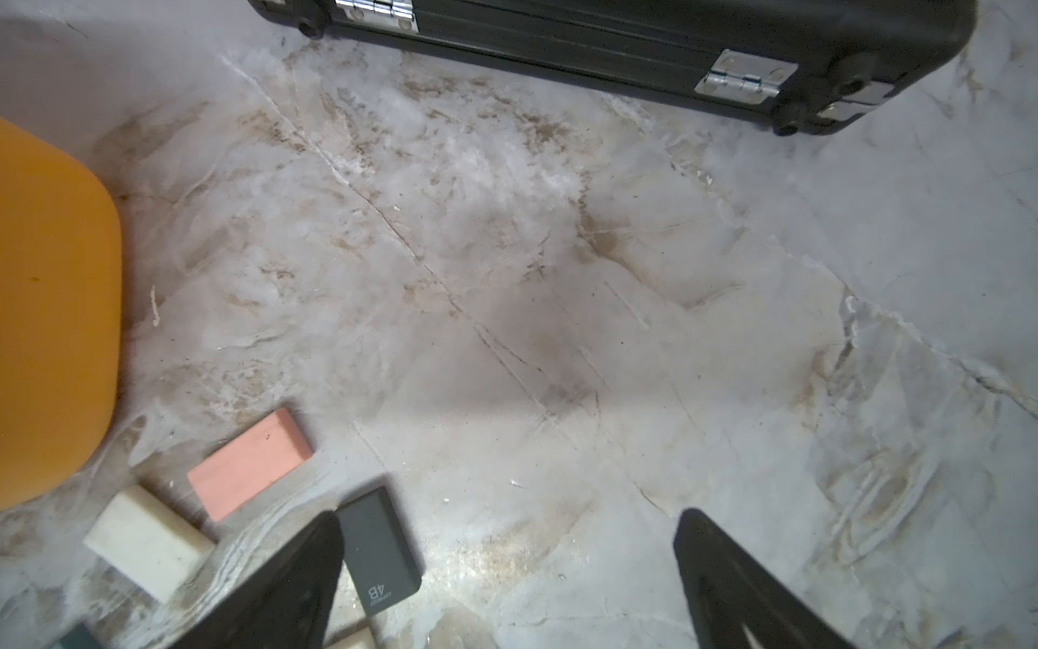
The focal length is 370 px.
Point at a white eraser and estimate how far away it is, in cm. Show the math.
Position in the image: (138, 535)
Endpoints: (104, 509), (191, 576)
Apparent span = √((191 − 104)² + (576 − 509)²) = 110 px
Real span ≈ 4.5 cm
Depth = focal length × real span ÷ apparent span = 370 × 4.5 ÷ 110 = 15.1 cm
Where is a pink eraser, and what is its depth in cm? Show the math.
Position in the image: (268, 449)
Endpoints: (232, 440), (265, 487)
Apparent span = √((265 − 232)² + (487 − 440)²) = 57 px
Real span ≈ 2.4 cm
Depth = focal length × real span ÷ apparent span = 370 × 2.4 ÷ 57 = 15.6 cm
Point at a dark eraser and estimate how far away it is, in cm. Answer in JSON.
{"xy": [380, 560], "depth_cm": 15.9}
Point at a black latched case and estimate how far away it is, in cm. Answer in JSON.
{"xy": [794, 66], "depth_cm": 14.9}
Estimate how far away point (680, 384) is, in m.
0.181
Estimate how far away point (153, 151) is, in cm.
17.5
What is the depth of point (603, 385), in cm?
17.9
